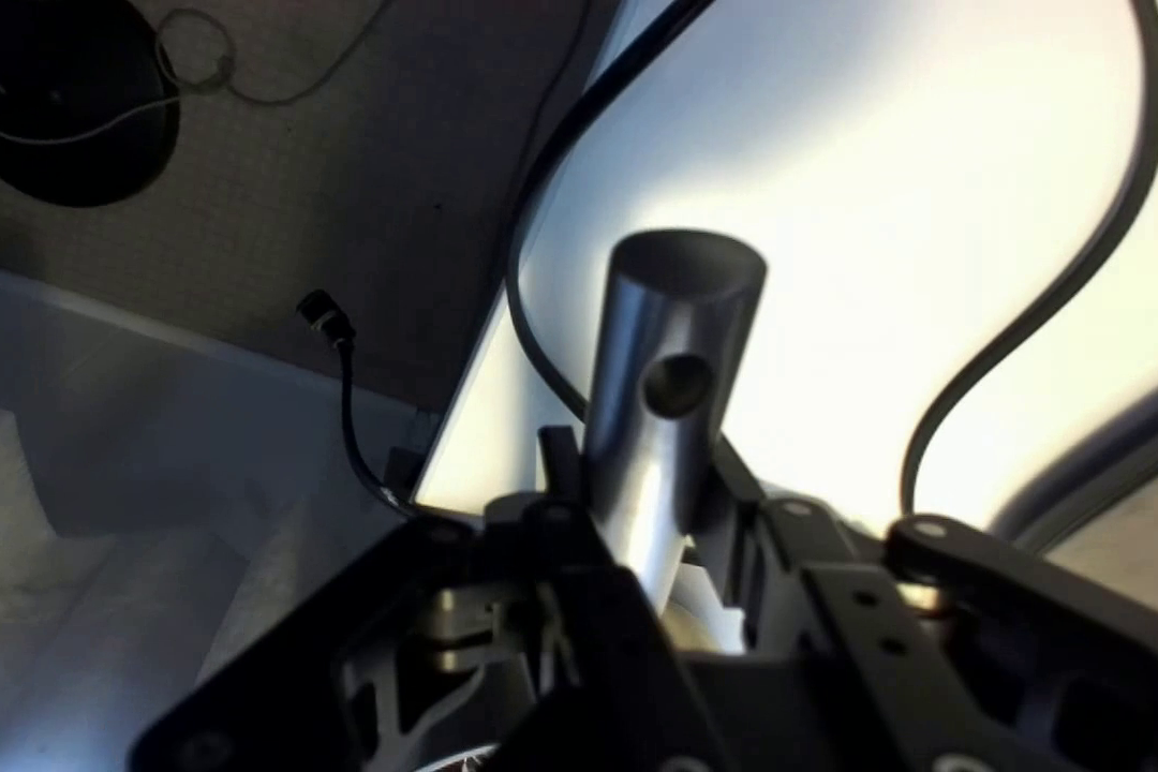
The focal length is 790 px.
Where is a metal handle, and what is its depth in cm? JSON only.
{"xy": [686, 275], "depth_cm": 12.4}
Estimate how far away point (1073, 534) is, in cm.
26.3
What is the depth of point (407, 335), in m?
1.095
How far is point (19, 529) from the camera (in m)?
0.560
